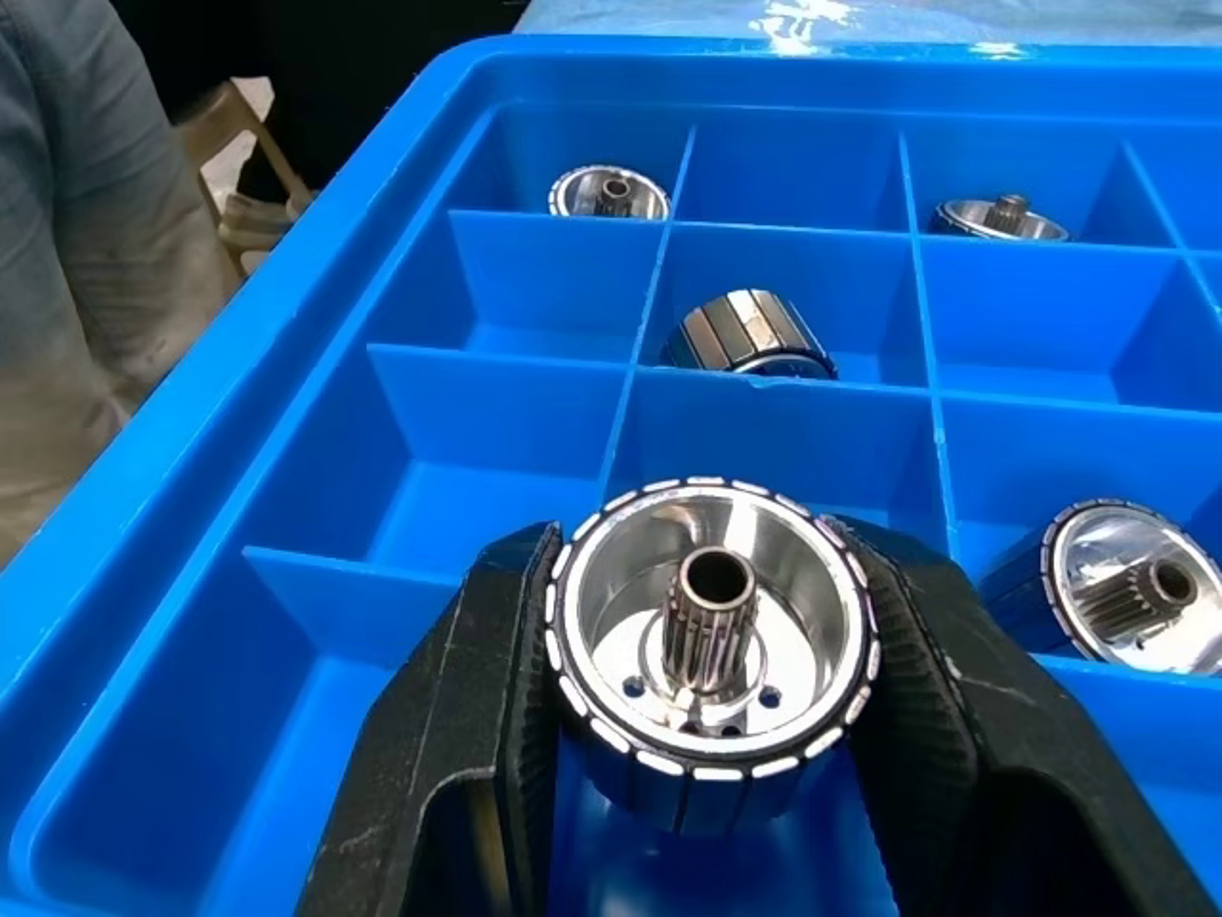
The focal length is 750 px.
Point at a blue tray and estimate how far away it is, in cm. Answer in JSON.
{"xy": [430, 381], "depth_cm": 15.0}
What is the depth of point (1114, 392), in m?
0.17
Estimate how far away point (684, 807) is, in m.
0.07
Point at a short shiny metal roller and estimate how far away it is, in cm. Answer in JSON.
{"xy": [715, 654], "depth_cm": 7.6}
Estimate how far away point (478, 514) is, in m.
0.16
